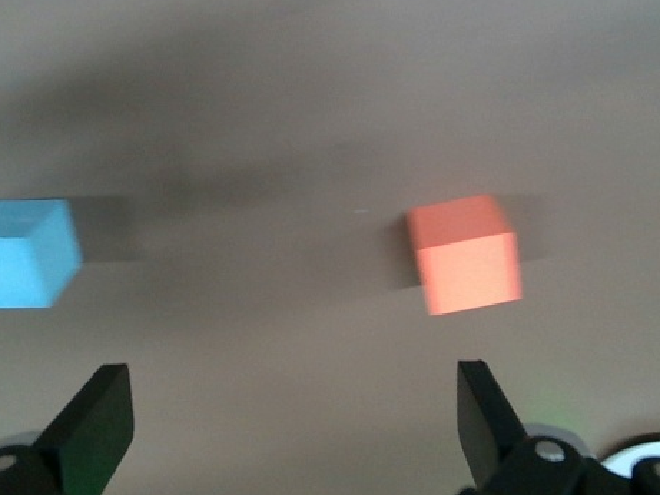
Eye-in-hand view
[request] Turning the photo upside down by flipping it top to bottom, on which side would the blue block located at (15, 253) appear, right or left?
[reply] left
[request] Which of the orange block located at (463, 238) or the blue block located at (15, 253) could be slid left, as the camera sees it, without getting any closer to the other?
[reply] the blue block
